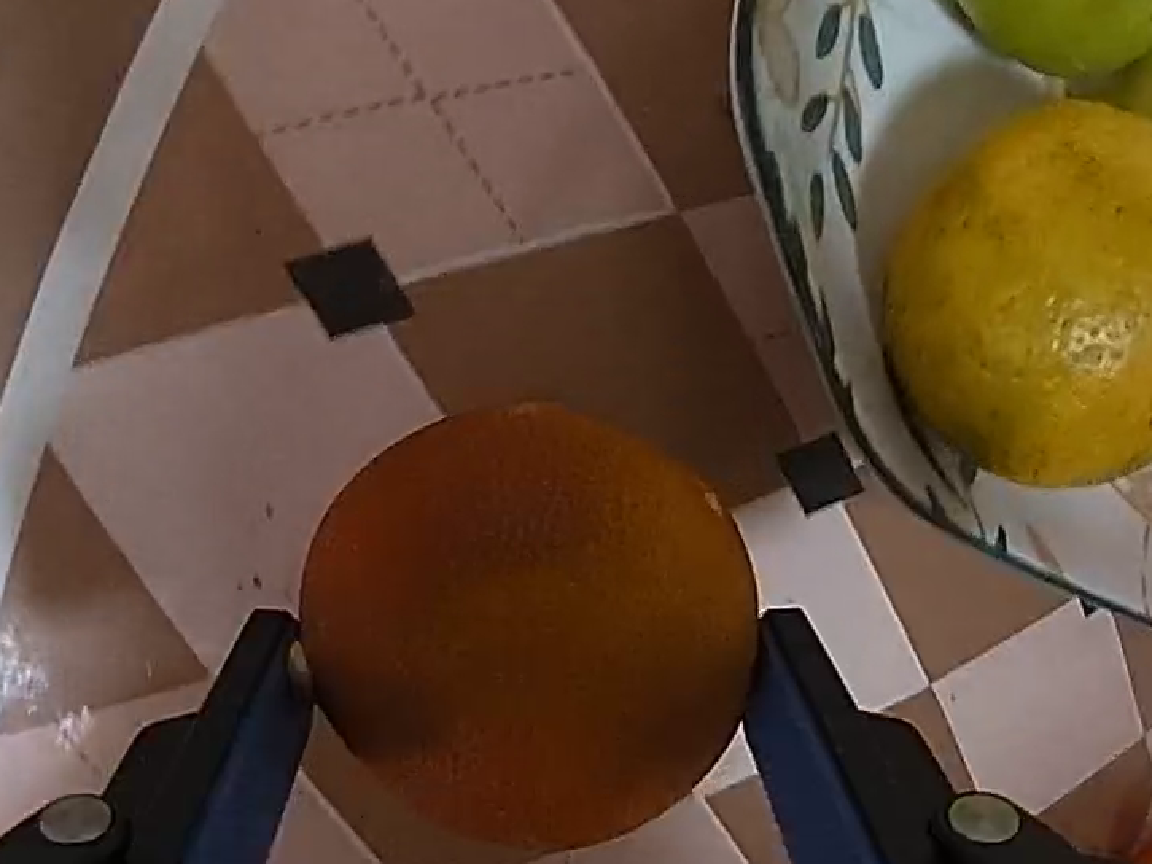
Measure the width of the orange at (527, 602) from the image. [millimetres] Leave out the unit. 51
